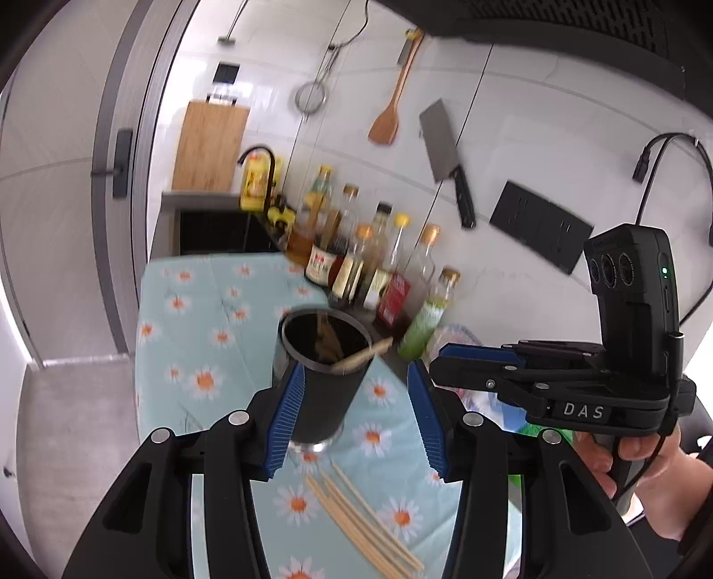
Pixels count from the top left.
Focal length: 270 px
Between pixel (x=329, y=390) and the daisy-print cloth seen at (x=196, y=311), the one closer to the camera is pixel (x=329, y=390).
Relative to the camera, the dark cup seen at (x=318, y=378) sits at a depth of 25.0 centimeters.
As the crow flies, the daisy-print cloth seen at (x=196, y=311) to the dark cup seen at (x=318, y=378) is 35.3 centimeters.
